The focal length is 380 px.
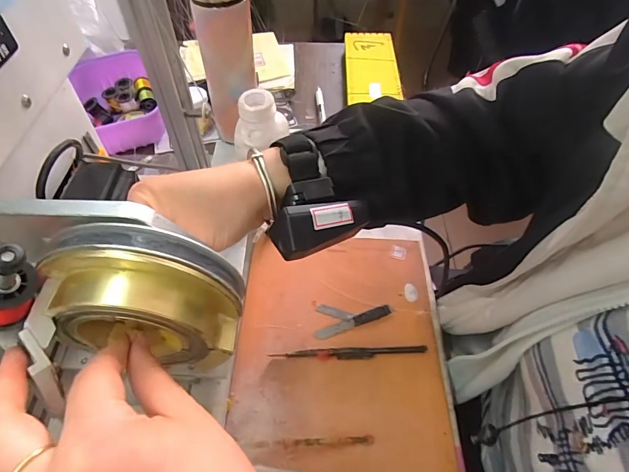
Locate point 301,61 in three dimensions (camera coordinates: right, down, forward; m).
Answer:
(-0.025, -0.309, 0.644)

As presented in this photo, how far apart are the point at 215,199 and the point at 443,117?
0.596 feet

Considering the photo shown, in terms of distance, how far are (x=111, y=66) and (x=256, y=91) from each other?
325 millimetres

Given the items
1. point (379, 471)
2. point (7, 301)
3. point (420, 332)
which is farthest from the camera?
point (420, 332)

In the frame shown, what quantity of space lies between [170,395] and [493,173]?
26.5 cm

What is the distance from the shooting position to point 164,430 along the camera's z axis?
0.160 meters

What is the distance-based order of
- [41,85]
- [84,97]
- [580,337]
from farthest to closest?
1. [84,97]
2. [41,85]
3. [580,337]

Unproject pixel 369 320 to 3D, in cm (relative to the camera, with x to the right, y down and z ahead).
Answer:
(5.2, 8.0, 38.8)

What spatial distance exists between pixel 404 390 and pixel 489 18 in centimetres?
108.9

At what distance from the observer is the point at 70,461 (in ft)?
0.448

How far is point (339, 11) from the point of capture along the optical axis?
76.14 inches

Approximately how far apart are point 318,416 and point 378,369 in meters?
0.068

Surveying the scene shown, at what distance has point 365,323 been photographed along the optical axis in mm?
387

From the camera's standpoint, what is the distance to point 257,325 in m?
0.381

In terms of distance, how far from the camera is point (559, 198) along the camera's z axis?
272mm

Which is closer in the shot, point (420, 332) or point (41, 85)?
point (41, 85)

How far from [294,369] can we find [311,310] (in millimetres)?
59

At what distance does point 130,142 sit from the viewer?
1.638 feet

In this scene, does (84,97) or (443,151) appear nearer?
(443,151)

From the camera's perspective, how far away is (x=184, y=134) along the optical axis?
36.3 centimetres

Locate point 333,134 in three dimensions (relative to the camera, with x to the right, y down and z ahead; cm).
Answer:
(1.3, -7.8, 28.4)

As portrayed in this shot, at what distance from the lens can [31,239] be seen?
0.686ft

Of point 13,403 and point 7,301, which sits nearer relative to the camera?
point 13,403
